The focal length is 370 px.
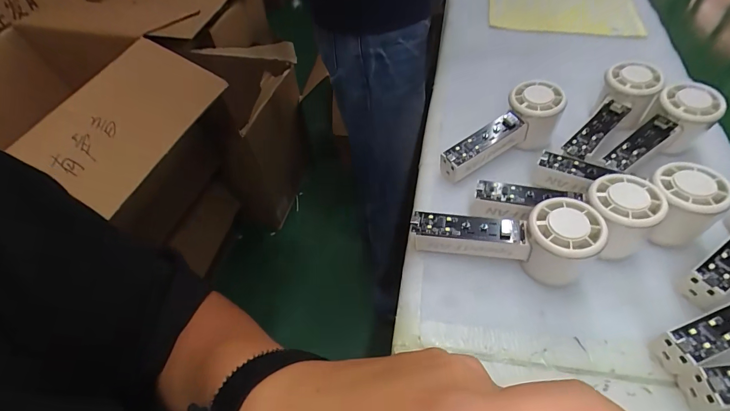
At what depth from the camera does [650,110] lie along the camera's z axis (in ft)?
1.370

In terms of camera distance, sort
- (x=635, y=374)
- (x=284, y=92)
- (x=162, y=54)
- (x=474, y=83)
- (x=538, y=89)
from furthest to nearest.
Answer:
1. (x=284, y=92)
2. (x=162, y=54)
3. (x=474, y=83)
4. (x=538, y=89)
5. (x=635, y=374)

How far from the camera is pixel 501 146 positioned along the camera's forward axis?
40.7 cm

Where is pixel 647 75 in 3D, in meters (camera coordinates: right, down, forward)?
(0.324, -0.149, 0.419)

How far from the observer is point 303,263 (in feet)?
4.215

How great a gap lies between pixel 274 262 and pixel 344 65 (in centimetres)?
83.8

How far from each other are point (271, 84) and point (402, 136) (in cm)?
56.0

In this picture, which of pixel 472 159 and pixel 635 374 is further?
pixel 472 159

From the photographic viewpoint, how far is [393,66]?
59.3cm

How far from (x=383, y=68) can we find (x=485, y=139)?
26.0 cm

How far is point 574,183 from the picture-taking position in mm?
370

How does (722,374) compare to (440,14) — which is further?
(440,14)

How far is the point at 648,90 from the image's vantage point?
406mm

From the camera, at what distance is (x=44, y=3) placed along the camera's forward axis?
0.952 meters

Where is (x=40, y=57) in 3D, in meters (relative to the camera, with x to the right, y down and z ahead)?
(-0.755, -0.345, 0.852)

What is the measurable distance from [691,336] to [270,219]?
44.58 inches

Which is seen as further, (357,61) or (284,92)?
(284,92)

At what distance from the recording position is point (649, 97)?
41.1 cm

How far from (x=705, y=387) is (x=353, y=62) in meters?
0.567

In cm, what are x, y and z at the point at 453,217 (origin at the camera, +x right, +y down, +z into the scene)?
(8.1, 1.1, 33.2)

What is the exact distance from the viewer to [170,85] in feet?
2.532

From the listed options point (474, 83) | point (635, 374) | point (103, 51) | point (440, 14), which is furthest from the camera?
point (103, 51)

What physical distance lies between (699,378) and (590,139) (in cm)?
23.4
